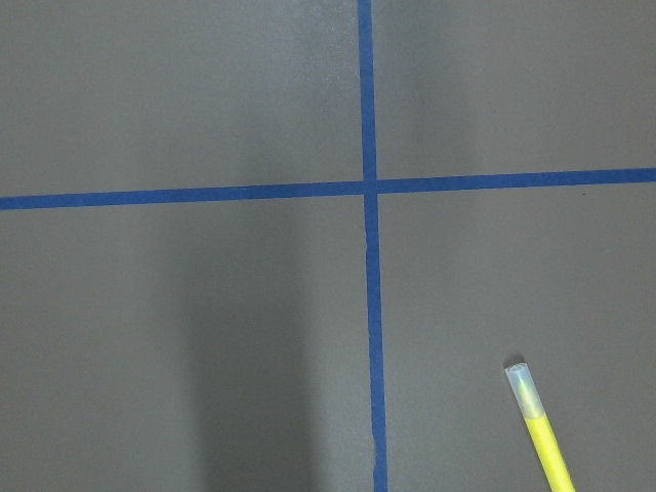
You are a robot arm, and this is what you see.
- How far does the camera sit from pixel 410,43? Answer in centimetres.
- Maybe 34.9 cm.
- How far does pixel 415,296 lie from the point of view of this shot? Answer in centimetres.
- Around 34.8 cm.
- Let me know whether pixel 173,427 is farther from the camera than 20 cm. Return a boolean.
- true
- Pixel 461,252: more than 60 cm from the lens or not? Return a boolean.
- false
- Distance from pixel 173,427 to pixel 313,317? Answer in centimetres.
- That's roughly 13.5 cm.
